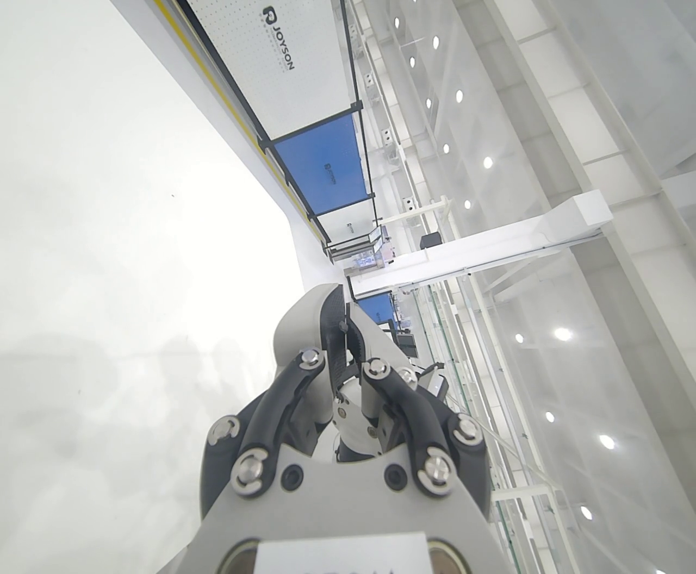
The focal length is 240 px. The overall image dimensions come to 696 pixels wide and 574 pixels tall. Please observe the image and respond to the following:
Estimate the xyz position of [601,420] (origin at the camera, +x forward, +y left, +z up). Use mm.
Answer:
(3037, -3277, -1612)

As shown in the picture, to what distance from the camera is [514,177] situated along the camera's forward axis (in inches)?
138.54

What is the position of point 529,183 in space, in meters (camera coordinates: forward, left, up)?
(3.343, -2.613, 1.506)

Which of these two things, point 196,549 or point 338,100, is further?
point 338,100

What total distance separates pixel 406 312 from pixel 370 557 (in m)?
5.105

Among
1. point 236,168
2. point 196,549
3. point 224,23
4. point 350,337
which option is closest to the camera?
point 196,549

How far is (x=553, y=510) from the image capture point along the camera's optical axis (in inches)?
146.81

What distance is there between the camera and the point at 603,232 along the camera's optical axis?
2.597 metres

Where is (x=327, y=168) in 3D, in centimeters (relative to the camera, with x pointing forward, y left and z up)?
(221.0, 12.1, 113.2)

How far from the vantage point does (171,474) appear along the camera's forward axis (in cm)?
21.4

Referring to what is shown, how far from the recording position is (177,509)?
0.211 metres

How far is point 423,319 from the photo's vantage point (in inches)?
196.01

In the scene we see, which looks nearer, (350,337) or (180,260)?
(350,337)

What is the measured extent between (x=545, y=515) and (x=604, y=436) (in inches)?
80.32

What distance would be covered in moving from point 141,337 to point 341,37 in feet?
7.164

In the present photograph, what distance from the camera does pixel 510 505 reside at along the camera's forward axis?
13.720 ft

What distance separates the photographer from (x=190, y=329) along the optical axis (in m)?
0.273

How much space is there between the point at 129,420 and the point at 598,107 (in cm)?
451.7

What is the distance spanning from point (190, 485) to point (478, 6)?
5889mm

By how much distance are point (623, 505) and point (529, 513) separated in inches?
66.59

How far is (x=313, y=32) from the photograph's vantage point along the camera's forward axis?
1423 mm

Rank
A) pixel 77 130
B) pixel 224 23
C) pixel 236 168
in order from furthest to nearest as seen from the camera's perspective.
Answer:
pixel 224 23
pixel 236 168
pixel 77 130

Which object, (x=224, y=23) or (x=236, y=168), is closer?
(x=236, y=168)
